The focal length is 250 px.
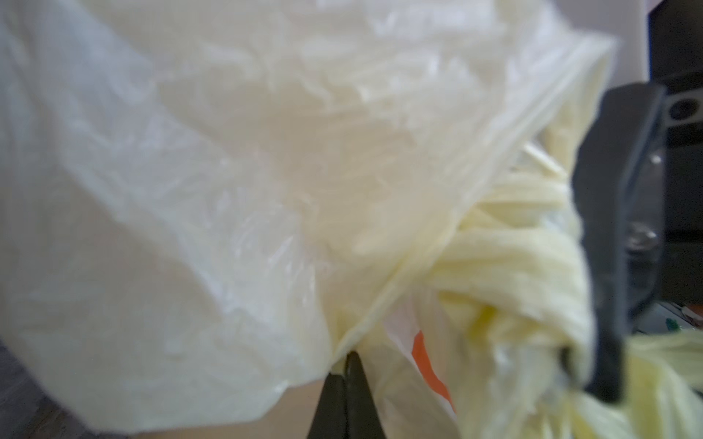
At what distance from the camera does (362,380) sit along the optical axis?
7.7cm

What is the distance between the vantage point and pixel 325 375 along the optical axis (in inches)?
3.39

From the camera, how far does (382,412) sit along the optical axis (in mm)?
86
